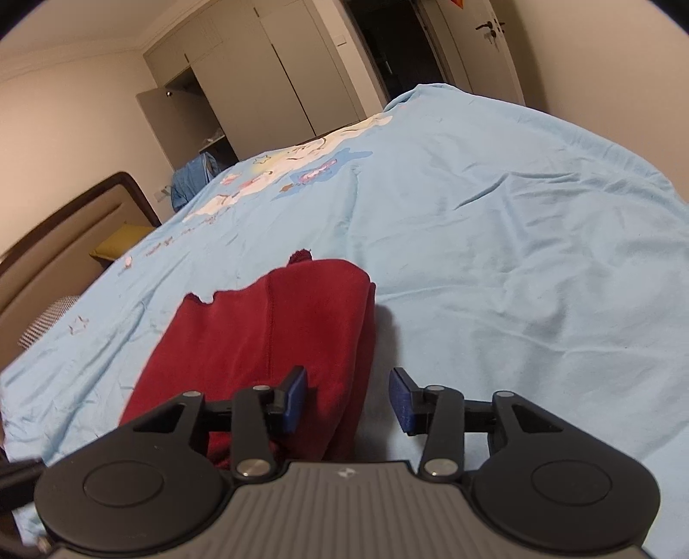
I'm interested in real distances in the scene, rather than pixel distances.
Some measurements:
**Question:** What distance is there between pixel (457,77) and pixel (95,151)?
**Answer:** 12.5 feet

**Question:** From pixel (487,182), how far is pixel (463,161)?
**Answer:** 0.4 feet

**Question:** Would pixel (487,182) be more than 2.4 feet from the camera in this shot?
**Answer:** no

**Question:** Pixel (262,364) — depth?
**Answer:** 0.7 feet

**Question:** How much more remote from the camera is pixel (170,173) than pixel (95,151)?
**Answer:** 2.7 feet

**Question:** If I'm looking through this camera, how far away is pixel (463,161)?
**Answer:** 1.5 feet

**Question:** What's the depth of pixel (117,214) in this frame?
**Answer:** 5.8 feet

**Question:** camera to pixel (457,77) distance pls
**Answer:** 9.7 feet

